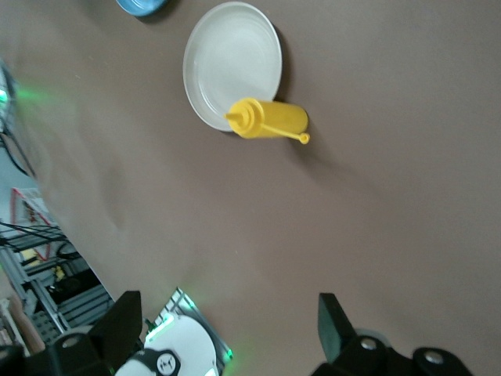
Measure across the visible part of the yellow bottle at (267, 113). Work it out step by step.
Physical size ≈ 4.4 cm
Edge pixels: (266, 137), (269, 101)
Size in the image = √((269 - 266)² + (137 - 101)²) = 36 px
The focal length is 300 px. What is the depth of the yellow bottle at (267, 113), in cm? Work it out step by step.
Depth = focal length × physical size / size in the image = 300 × 4.4 / 36 = 36.7 cm
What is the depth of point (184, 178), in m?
0.629
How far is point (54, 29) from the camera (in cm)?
78.7
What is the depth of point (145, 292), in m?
0.778
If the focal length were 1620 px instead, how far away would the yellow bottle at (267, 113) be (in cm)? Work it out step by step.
Depth = focal length × physical size / size in the image = 1620 × 4.4 / 36 = 198.0 cm
